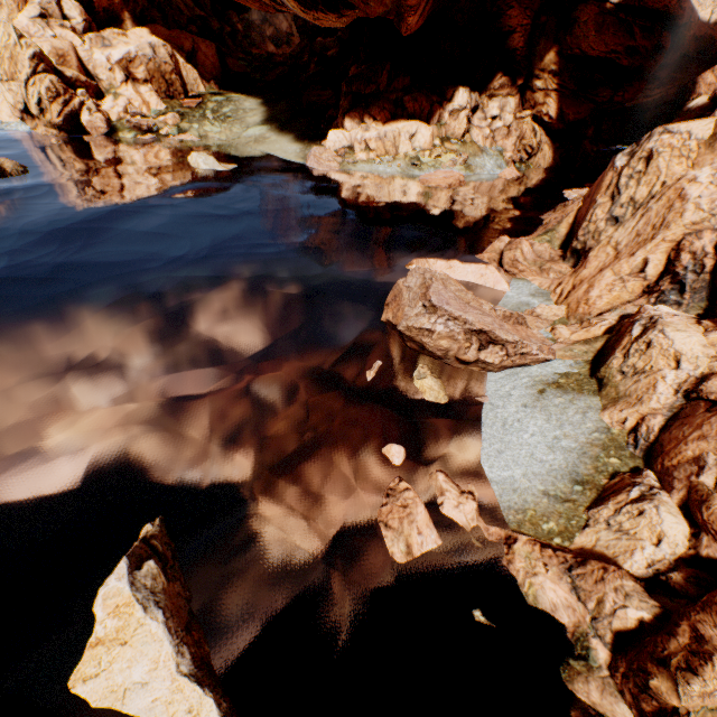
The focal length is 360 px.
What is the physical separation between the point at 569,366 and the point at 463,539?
673cm

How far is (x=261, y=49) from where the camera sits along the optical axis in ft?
196

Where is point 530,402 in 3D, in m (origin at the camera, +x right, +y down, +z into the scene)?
(4.92, 1.27, 10.27)

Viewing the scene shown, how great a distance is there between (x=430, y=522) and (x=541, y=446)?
3752 mm

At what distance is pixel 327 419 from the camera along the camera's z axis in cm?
967

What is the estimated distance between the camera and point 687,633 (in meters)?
5.07

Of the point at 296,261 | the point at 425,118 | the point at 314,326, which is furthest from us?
the point at 425,118

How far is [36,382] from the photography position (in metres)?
10.0

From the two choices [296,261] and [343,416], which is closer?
[343,416]

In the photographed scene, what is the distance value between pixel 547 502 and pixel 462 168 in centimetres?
3607

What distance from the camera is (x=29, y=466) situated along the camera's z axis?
317 inches

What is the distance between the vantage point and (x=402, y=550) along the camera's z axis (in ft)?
23.1

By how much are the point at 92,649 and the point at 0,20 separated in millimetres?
50687

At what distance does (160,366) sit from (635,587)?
12.2 m

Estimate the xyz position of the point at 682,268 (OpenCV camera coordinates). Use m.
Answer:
(9.89, -2.75, 10.93)

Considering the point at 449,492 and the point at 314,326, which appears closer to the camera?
the point at 449,492

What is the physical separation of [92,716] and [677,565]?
31.2 ft

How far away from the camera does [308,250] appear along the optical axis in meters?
18.3

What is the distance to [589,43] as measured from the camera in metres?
34.1

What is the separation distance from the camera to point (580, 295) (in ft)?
43.9

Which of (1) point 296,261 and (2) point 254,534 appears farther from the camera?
(1) point 296,261

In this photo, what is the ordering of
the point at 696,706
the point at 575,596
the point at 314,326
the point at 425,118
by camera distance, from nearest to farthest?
the point at 696,706 < the point at 575,596 < the point at 314,326 < the point at 425,118

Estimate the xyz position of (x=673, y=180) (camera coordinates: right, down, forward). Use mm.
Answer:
(11250, -6335, 12789)
